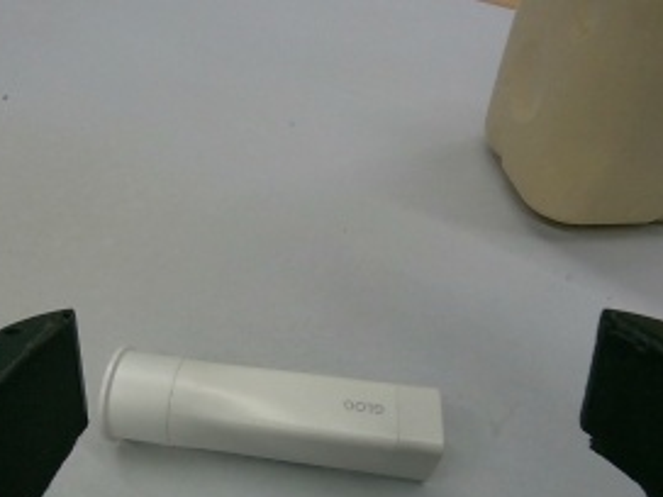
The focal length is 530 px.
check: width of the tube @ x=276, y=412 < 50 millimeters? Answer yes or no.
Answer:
yes
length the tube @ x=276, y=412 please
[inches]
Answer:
approximately 3.4 inches
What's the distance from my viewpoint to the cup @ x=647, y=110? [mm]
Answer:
approximately 166 millimeters
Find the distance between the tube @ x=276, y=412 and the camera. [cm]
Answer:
approximately 13.4 centimeters
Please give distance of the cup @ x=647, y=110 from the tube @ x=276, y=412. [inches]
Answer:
approximately 5.9 inches
